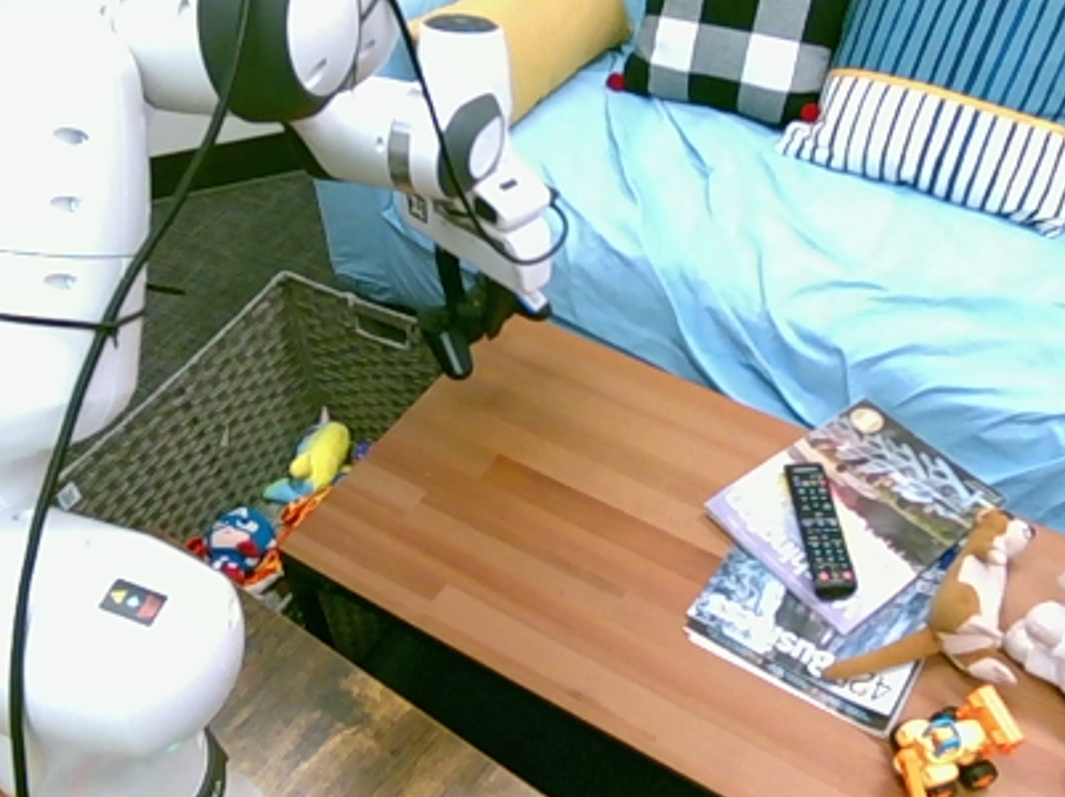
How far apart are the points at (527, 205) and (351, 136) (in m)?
0.190
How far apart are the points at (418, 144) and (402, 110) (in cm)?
3.3
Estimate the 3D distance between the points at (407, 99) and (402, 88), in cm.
1.6
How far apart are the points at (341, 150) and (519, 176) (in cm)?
18.8
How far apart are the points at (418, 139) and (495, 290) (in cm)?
25.2
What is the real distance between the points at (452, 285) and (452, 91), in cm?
29.8
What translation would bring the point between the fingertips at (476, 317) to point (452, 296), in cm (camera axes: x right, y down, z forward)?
-2.6, -2.3, -0.7
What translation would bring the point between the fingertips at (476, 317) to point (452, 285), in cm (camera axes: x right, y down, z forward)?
-2.5, -3.4, -1.7
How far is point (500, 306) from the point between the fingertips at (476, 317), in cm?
5.1
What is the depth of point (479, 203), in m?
1.049
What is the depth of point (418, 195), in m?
1.152
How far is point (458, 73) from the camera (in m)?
0.955
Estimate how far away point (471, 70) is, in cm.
96.9
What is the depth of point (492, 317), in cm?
118.4
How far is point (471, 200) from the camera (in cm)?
105.3
